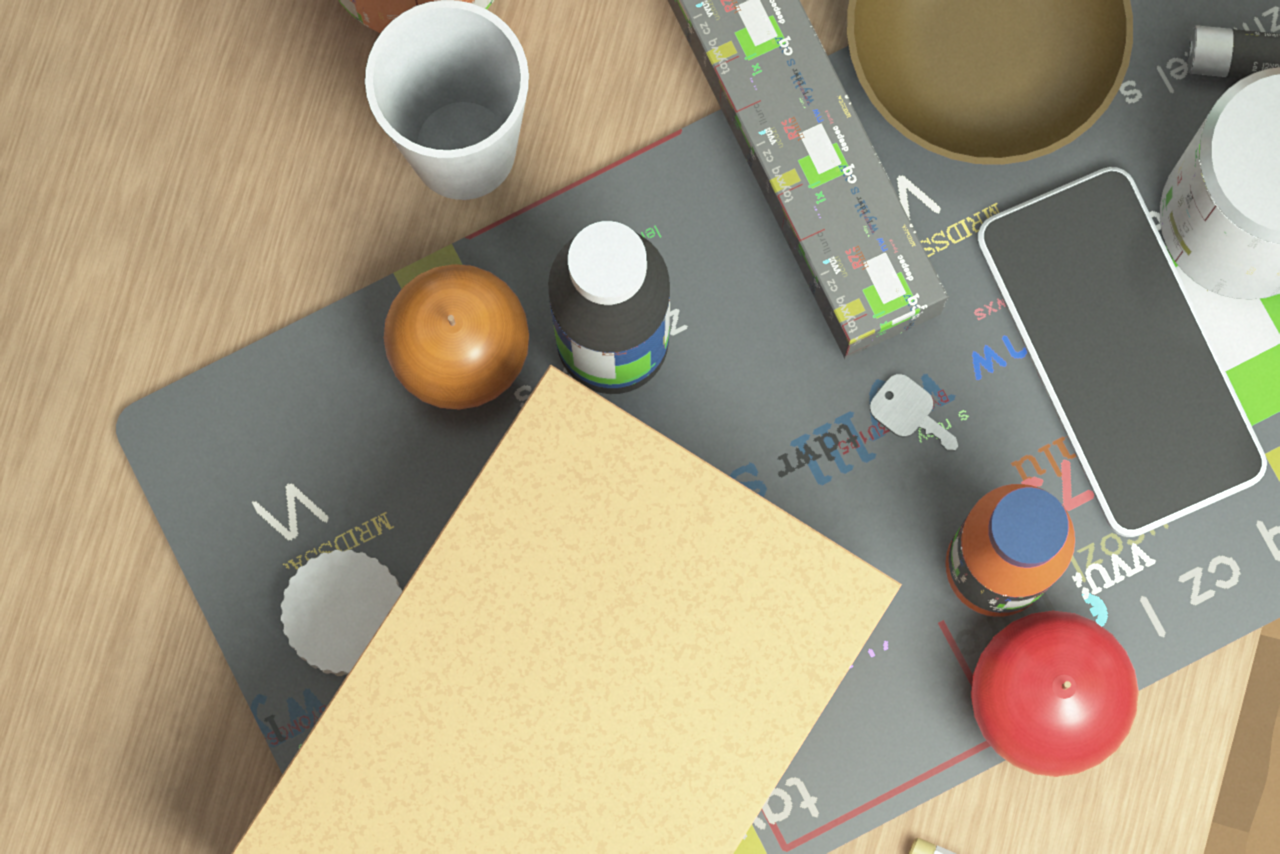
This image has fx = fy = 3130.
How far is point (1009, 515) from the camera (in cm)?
122.0
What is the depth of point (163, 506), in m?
1.34
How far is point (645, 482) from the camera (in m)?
1.25
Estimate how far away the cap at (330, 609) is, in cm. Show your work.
Physical span ≈ 5.0 cm
Endpoints: (300, 656), (365, 555)
Span in the image = √((365 - 300)² + (656 - 555)²) = 120 px
Depth = focal length · physical span / span in the image = 3130 · 5.0 / 120 = 130.4 cm
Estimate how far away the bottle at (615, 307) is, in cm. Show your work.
Physical span ≈ 4.7 cm
Endpoints: (551, 307), (669, 307)
Span in the image = 669 - 551 = 118 px
Depth = focal length · physical span / span in the image = 3130 · 4.7 / 118 = 124.7 cm
